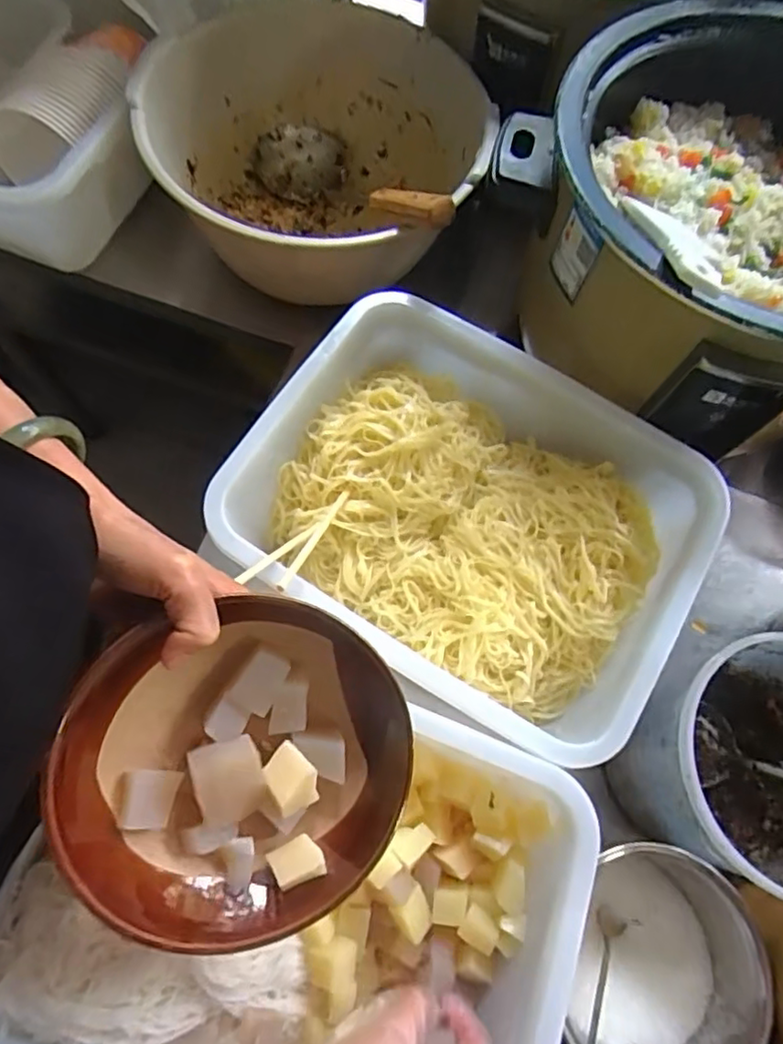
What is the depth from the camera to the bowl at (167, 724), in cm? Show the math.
Edges: (43, 773), (412, 773)
Actual size across the view ≈ 20.6 cm
Size in the image = 412 − 43 = 369 px
Focal length ≈ 620 px
Distance from the camera = focal length × actual size ÷ size in the image = 620 × 20.6 ÷ 369 = 34.6 cm
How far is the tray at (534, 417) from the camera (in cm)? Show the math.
Edges: (269, 403), (674, 645)
Actual size across the view ≈ 36.8 cm
Size in the image = √((674 − 269)² + (645 − 403)²) = 472 px
Distance from the camera = focal length × actual size ÷ size in the image = 620 × 36.8 ÷ 472 = 48.3 cm
